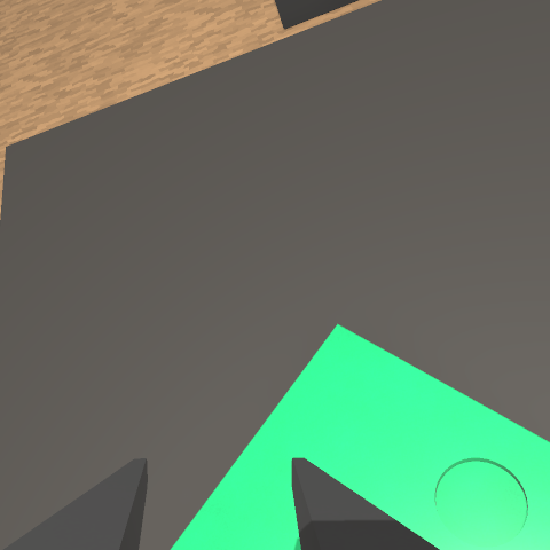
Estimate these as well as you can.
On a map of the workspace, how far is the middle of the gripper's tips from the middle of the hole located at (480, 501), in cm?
5.6
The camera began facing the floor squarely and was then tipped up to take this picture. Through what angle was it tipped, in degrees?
35
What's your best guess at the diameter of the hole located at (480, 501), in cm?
3.4
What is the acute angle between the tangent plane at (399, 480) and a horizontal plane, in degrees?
0
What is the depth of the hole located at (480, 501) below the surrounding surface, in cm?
0.5
